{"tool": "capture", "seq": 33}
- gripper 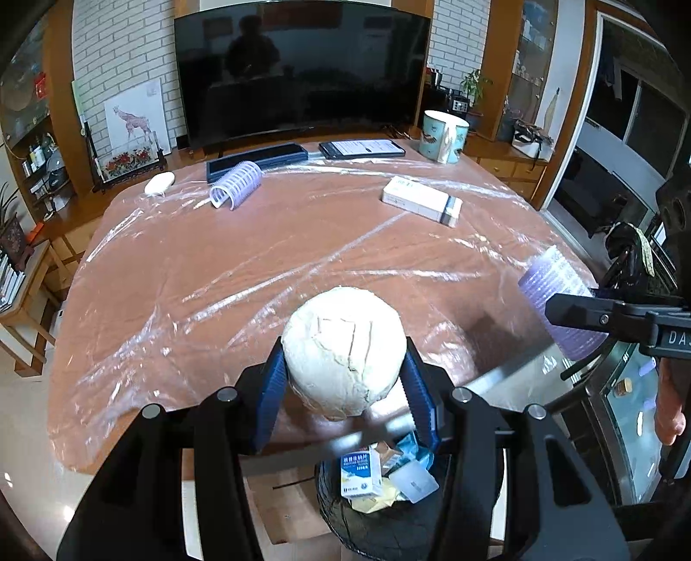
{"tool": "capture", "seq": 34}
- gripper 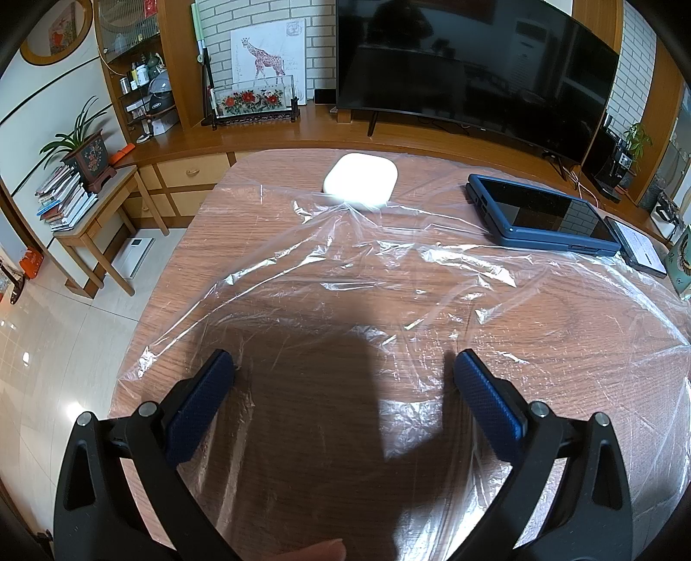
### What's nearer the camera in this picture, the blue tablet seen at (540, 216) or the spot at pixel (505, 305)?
The spot at pixel (505, 305), it seems.

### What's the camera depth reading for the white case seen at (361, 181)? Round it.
Depth: 16 centimetres.

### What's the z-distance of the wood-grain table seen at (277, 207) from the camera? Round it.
17 centimetres.

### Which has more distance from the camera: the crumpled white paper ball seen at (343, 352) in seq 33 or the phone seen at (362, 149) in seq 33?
I think the phone.

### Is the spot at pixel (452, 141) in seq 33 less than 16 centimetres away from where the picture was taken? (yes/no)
no

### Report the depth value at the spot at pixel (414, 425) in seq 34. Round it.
Roughly 10 centimetres from the viewpoint.

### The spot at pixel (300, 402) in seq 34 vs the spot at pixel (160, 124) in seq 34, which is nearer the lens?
That's the spot at pixel (300, 402) in seq 34.

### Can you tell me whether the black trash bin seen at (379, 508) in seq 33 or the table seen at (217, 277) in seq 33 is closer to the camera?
Looks like the table.

